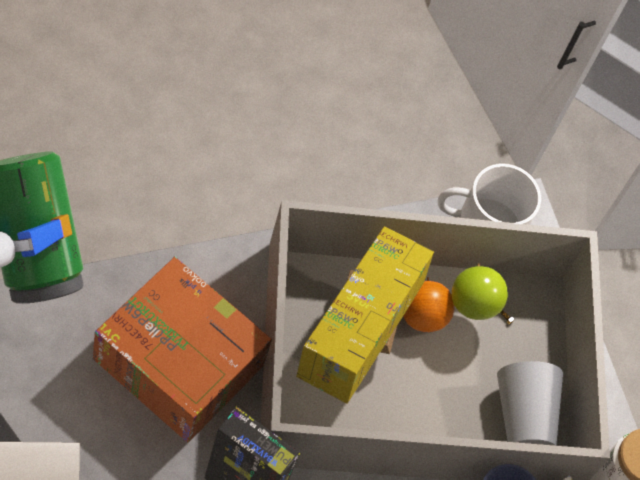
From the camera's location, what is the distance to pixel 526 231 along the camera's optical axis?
2004 mm

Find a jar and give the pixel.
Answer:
[31, 208]

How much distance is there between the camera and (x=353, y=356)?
184.2 cm

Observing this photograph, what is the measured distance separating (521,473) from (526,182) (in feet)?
1.304

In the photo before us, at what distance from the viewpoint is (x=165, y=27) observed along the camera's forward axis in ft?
10.844

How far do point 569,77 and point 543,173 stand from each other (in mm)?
358

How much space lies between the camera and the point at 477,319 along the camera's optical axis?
2004 mm

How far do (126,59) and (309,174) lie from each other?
0.443 meters

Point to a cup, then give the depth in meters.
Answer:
[531,401], 1.945 meters

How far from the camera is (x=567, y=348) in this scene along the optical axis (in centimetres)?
206.5

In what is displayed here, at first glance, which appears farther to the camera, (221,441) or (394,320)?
(394,320)

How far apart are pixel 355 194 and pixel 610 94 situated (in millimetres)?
618

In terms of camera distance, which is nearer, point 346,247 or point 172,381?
point 172,381

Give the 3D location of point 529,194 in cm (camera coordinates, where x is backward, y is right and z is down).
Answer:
(-209.0, 27.3, -5.9)

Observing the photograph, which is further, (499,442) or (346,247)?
(346,247)

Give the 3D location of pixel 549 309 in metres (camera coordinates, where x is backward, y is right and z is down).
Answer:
(-2.092, 0.299, 0.090)

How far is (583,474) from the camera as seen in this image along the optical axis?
1.934 meters

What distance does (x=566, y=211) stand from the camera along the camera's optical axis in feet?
10.669

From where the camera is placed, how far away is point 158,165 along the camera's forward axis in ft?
10.353
